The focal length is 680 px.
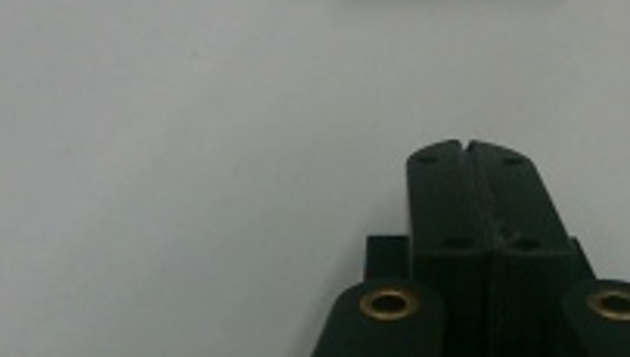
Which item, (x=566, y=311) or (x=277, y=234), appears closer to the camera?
(x=566, y=311)

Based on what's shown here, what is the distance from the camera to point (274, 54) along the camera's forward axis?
5.60 inches

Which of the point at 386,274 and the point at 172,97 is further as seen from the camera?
the point at 172,97

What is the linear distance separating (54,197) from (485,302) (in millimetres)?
86

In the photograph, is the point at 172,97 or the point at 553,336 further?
the point at 172,97

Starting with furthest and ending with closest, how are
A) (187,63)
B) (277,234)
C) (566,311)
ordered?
(187,63), (277,234), (566,311)

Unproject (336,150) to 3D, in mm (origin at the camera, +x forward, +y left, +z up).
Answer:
(129, -5, 5)

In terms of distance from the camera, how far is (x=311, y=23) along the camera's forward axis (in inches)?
5.72

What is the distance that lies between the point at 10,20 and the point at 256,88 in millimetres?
56

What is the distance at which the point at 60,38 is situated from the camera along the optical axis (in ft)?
0.495

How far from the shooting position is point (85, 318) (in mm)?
118

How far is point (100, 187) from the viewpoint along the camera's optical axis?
131mm

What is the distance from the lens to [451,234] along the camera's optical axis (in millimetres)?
82

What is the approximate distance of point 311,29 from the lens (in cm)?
14.5

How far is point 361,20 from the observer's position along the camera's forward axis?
0.144 m

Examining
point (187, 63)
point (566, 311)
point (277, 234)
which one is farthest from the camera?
point (187, 63)

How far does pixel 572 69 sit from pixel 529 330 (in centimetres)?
7.2

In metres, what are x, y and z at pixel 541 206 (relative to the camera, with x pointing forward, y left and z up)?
(0.086, -0.030, -0.004)

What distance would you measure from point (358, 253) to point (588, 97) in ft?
0.181

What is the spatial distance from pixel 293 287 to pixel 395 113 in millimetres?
40

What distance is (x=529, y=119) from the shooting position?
0.127 metres

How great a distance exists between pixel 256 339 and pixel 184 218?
27mm

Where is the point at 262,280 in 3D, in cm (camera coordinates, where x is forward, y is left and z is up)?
(11.7, 0.9, -1.8)
